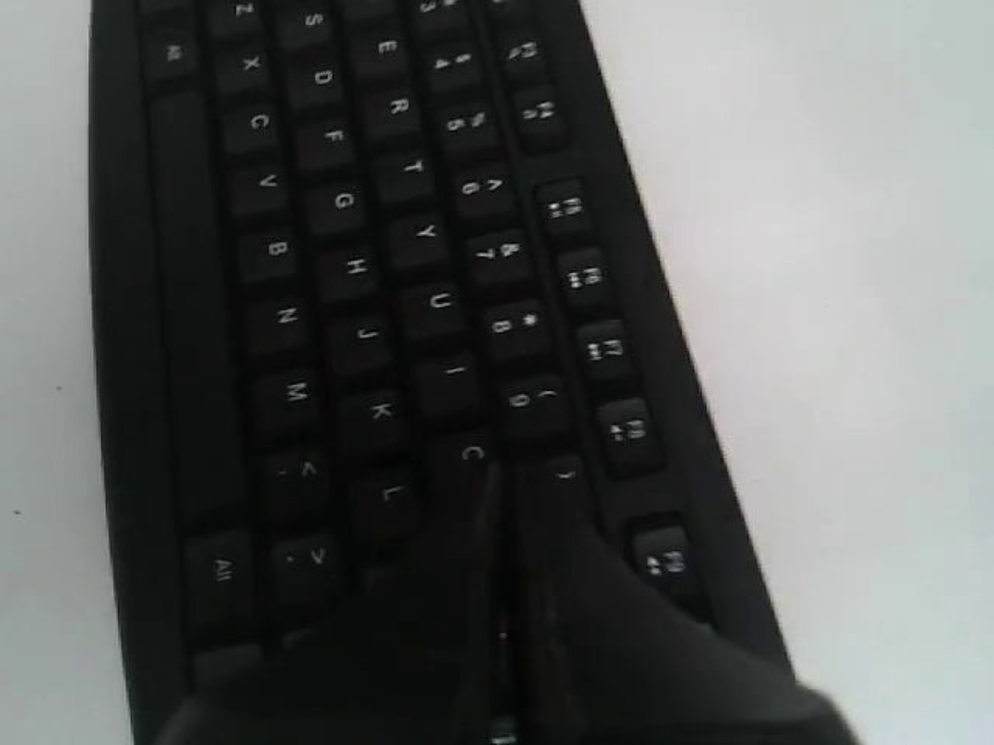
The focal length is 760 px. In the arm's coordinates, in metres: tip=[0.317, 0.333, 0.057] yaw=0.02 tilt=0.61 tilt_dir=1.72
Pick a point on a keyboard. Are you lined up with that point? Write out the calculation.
Keyboard: at (381, 283)
Spot straight below the gripper: (519, 549)
Gap right in the image: about -0.035 m
Gap up in the image: about 0.064 m
Image right, in the arm's axes = (cos(yaw), sin(yaw)) = (cos(0.02), sin(0.02)) = (1.000, 0.020)
Image up, in the arm's axes = (-sin(yaw), cos(yaw)) = (-0.020, 1.000)
Move = gap right * image right + gap up * image up = -0.035 * (1.000, 0.020) + 0.064 * (-0.020, 1.000) = (-0.036, 0.063) m
New position = tip + move = (0.317, 0.333) + (-0.036, 0.063) = (0.281, 0.396) m
Distance to move = sqrt((-0.036)^2 + 0.063^2) = 0.073 m
Lined up (within 0.02 m)? 0.073 >= 0.02, so no
